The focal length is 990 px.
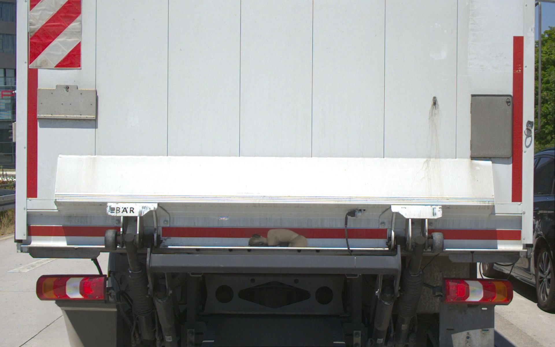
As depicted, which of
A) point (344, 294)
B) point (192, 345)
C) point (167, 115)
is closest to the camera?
point (167, 115)

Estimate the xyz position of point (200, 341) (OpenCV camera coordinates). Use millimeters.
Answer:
(-401, 905, 5266)

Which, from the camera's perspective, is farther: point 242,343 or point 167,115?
point 242,343

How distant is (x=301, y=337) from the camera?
17.4 feet

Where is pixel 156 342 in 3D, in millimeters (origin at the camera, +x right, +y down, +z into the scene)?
(-628, 901, 5207)

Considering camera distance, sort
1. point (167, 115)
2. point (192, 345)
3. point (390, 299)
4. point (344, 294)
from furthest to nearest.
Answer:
point (390, 299)
point (344, 294)
point (192, 345)
point (167, 115)

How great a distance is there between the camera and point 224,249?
4813mm

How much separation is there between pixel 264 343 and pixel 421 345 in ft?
2.93

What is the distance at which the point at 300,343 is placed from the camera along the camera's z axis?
5349 millimetres

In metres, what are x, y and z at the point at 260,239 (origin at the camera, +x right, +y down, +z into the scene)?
(-0.07, 0.34, 4.79)

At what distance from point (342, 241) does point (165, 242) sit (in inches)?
33.9

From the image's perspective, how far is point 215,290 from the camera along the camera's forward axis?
511 cm

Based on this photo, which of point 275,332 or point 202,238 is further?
point 275,332

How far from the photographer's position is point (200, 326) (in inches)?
207

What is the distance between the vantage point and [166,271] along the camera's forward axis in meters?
7.08

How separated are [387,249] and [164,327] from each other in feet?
3.90

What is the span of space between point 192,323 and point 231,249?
63cm

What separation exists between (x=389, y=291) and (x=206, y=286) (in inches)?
82.8

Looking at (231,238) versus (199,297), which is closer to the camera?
(231,238)

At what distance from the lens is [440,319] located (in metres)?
5.95

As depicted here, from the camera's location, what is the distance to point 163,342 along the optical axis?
5.13m

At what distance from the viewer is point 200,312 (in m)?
5.19

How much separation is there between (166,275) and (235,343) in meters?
1.85
